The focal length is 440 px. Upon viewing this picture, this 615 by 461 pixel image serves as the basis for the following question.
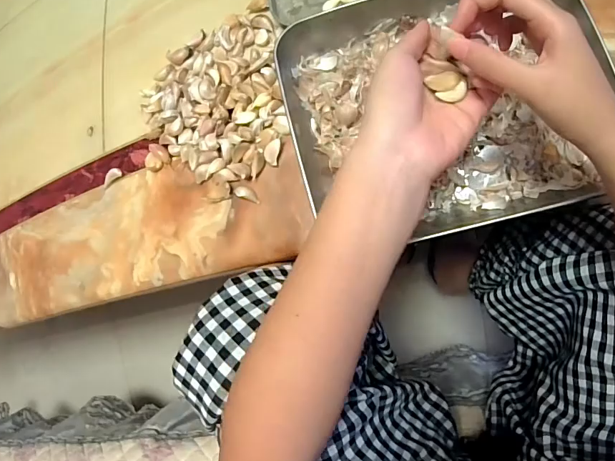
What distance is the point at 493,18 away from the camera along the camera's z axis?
231 mm

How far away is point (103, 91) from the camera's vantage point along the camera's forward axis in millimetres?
429

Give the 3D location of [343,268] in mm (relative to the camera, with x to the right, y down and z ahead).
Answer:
(19, 20, 227)

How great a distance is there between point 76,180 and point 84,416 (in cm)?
49.1

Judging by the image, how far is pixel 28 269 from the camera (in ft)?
1.472

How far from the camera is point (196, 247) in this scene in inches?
15.20

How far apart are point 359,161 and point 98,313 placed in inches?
37.52

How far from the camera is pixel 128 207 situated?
1.347 ft

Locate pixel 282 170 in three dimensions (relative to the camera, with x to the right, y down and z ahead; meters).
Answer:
(-0.021, -0.051, 0.369)

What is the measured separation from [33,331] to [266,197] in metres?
0.972

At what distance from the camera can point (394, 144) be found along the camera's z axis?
0.223 metres

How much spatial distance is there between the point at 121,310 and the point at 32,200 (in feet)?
1.843

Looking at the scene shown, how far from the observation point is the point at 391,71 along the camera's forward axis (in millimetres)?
229

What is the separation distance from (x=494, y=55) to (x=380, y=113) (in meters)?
0.069

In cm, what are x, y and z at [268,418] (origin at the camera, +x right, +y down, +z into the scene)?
(-2.4, 10.5, 23.2)

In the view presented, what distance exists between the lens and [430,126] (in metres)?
0.228

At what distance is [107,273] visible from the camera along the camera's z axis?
409mm

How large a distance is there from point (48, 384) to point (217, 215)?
38.38 inches

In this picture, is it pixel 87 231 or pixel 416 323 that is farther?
pixel 416 323
